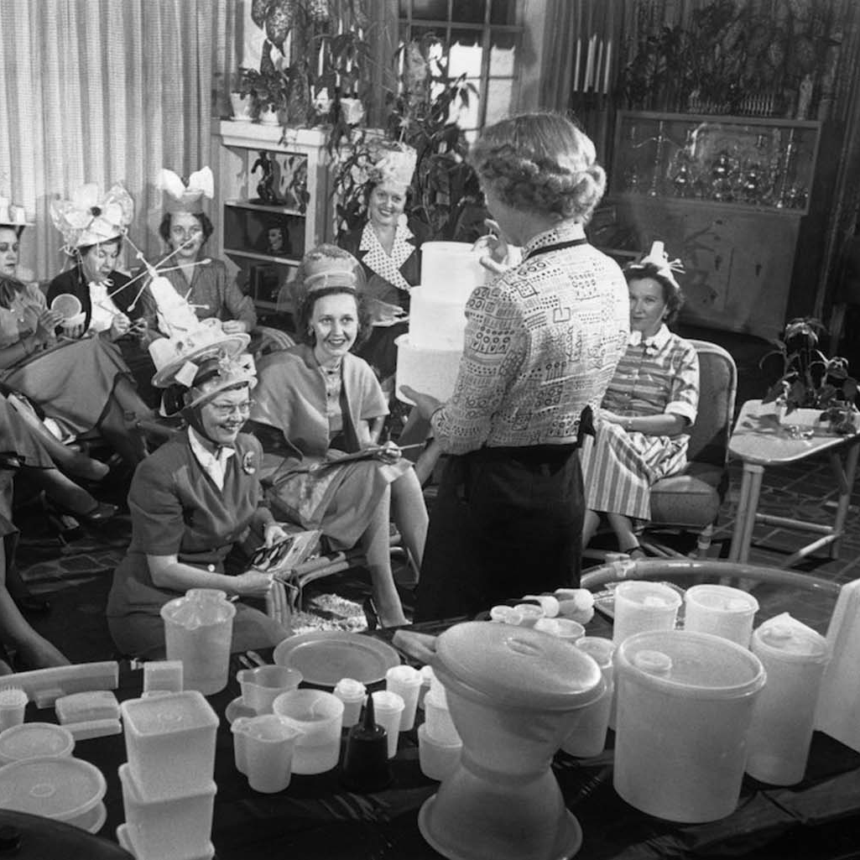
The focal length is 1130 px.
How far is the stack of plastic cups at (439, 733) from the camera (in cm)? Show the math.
Edges: (436, 684), (441, 781)
Physical span ≈ 14.9 cm
Apparent span = √((441 − 436)² + (781 − 684)²) = 97 px
Depth = focal length × physical span / apparent span = 1130 × 14.9 / 97 = 173.6 cm
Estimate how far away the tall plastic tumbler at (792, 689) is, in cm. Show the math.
Edges: (794, 617), (770, 785)
Physical span ≈ 26.4 cm
Apparent span = √((794 − 770)² + (785 − 617)²) = 170 px
Depth = focal length × physical span / apparent span = 1130 × 26.4 / 170 = 175.5 cm
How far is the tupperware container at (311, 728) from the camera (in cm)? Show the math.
Edges: (308, 689), (308, 775)
Physical span ≈ 13.4 cm
Apparent span = 775 − 689 = 86 px
Depth = focal length × physical span / apparent span = 1130 × 13.4 / 86 = 176.1 cm
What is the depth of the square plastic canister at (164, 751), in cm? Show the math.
Edges: (171, 692), (171, 798)
Physical span ≈ 13.3 cm
Apparent span = 798 − 692 = 106 px
Depth = focal length × physical span / apparent span = 1130 × 13.3 / 106 = 141.8 cm
